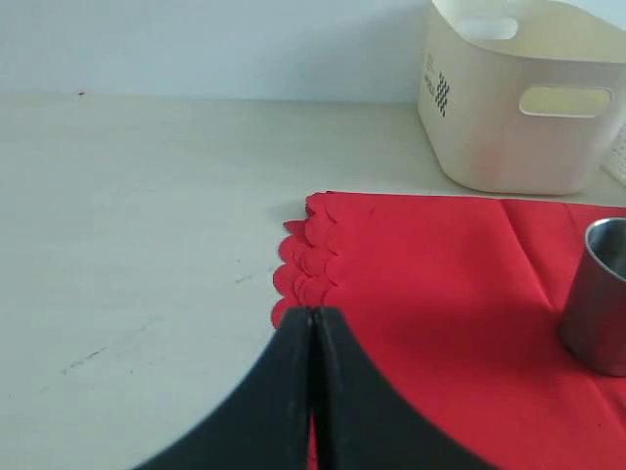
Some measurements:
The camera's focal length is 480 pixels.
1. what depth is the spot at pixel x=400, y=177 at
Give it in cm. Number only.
50.6
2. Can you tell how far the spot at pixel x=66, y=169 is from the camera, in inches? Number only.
19.5
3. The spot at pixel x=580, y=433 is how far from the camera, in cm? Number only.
27.5
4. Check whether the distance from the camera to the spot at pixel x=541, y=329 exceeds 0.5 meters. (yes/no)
No.
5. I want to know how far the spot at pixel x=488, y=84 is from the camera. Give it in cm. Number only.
45.0
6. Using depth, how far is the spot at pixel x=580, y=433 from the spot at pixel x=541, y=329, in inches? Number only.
3.0
